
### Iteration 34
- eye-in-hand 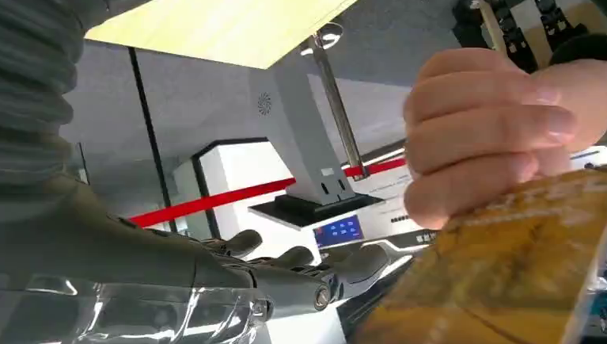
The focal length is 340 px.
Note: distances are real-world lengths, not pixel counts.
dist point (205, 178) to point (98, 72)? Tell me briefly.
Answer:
Roughly 7.0 ft in a straight line.
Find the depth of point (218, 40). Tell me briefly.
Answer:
Roughly 1.4 ft.
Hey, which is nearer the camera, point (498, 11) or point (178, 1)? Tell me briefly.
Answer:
Point (178, 1), I think.
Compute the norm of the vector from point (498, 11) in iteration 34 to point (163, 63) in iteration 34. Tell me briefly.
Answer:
That's roughly 6.1 ft.

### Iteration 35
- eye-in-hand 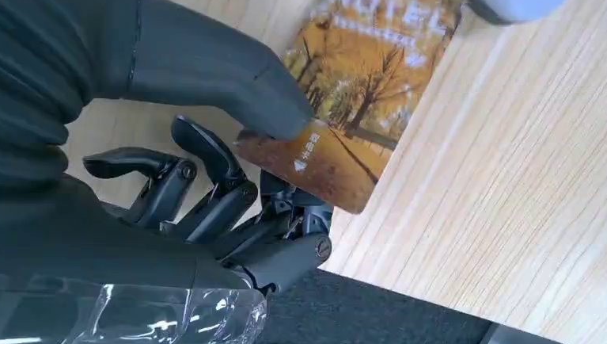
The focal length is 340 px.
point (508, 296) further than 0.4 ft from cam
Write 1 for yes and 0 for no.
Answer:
1
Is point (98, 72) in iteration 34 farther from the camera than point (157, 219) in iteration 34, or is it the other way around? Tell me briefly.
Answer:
It would be point (98, 72) in iteration 34.
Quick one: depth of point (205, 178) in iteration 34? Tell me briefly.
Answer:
Approximately 12.5 ft.
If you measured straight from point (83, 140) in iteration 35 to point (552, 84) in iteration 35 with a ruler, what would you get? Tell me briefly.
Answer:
I'd say 0.6 ft.
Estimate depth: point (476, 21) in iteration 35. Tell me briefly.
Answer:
Estimated at 0.4 ft.
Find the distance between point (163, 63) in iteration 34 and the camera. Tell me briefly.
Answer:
Around 6.1 ft.
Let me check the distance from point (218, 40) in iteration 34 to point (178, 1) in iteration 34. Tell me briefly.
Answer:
Best guess: 0.3 ft.
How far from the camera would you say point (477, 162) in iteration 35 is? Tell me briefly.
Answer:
It's roughly 0.5 ft from the lens.
